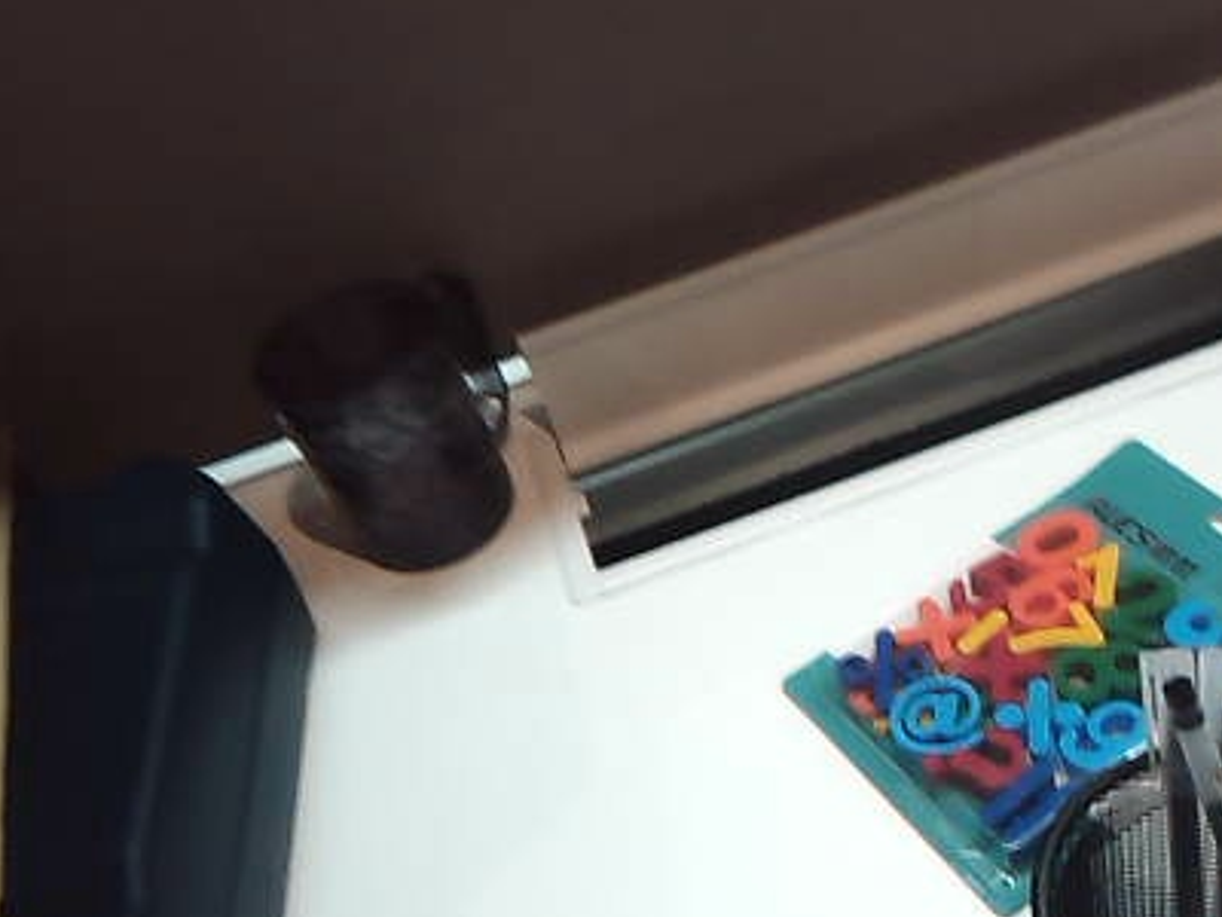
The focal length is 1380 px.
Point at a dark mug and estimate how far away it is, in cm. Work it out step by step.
Position in the image: (386, 423)
Opposite edges: (355, 285), (432, 565)
Size in pixels = √((432 − 355)² + (565 − 285)²) = 290 px
Actual size ≈ 12.0 cm
Distance = focal length × actual size / size in pixels = 1380 × 12.0 / 290 = 57.1 cm
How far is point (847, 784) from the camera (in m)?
0.489
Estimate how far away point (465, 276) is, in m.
0.606
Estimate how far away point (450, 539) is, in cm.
59.8
